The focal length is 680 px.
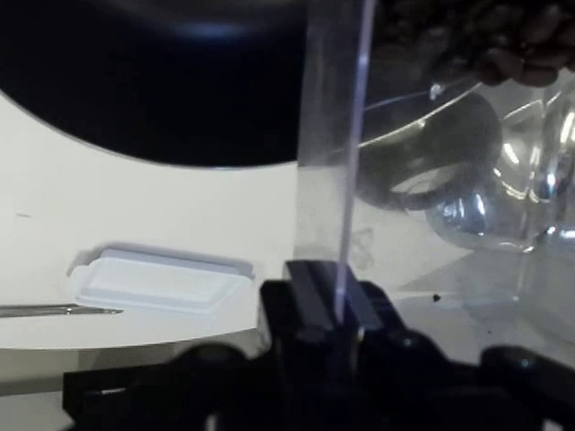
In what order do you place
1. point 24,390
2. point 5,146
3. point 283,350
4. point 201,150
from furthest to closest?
1. point 24,390
2. point 5,146
3. point 201,150
4. point 283,350

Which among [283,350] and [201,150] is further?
[201,150]

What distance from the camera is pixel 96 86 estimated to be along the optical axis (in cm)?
33.5

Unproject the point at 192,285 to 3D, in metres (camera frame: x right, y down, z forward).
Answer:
(-0.098, 0.072, 0.686)

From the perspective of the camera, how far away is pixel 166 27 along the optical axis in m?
0.38

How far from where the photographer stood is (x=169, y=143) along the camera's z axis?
1.124 feet

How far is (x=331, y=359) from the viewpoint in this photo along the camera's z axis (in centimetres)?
12.4

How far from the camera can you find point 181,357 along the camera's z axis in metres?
0.12

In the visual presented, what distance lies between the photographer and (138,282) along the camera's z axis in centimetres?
66.7

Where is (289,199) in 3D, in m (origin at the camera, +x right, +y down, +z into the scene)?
(0.001, -0.014, 0.577)

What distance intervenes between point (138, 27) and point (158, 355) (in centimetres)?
109.0

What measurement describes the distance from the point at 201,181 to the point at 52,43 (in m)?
0.23

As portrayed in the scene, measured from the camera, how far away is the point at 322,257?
166 mm

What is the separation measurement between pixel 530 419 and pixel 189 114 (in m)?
0.28

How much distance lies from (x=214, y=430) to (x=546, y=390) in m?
0.06

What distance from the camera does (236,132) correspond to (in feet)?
1.17

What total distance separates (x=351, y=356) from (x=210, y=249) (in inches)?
20.08

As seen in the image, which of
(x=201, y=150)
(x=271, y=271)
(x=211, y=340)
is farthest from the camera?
(x=211, y=340)

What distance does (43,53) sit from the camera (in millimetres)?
314

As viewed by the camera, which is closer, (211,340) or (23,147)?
(23,147)

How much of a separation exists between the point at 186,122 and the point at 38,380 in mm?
1301

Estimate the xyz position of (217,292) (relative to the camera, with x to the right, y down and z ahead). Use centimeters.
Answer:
(-7.5, 8.2, 71.2)
